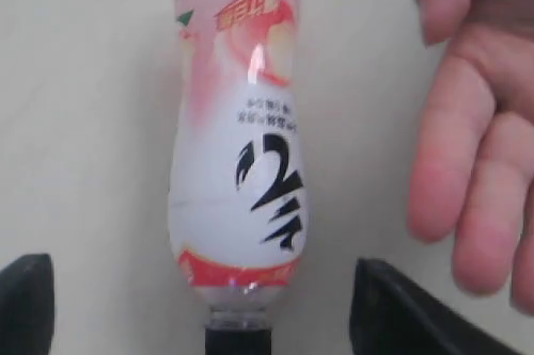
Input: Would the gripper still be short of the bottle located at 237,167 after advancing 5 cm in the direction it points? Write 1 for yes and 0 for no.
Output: 1
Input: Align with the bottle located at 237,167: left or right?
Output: Should be right.
